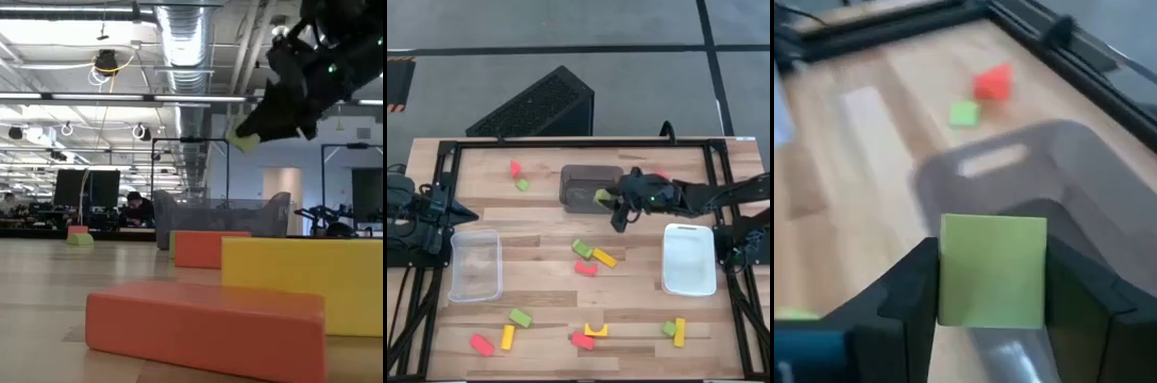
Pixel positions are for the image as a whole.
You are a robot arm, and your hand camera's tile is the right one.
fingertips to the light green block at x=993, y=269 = 16 mm
